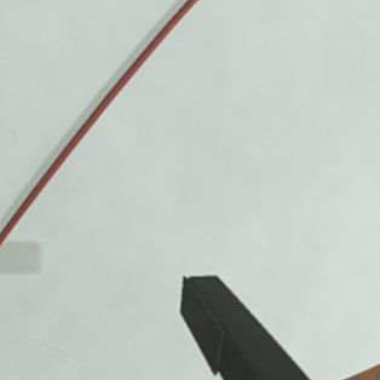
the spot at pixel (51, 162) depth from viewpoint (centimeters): 14.8
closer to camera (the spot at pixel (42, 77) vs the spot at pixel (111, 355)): spot at pixel (42, 77)
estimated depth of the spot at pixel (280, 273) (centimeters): 18.4
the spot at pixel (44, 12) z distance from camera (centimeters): 13.6
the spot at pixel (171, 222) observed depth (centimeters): 16.5
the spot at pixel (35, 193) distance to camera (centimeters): 14.5
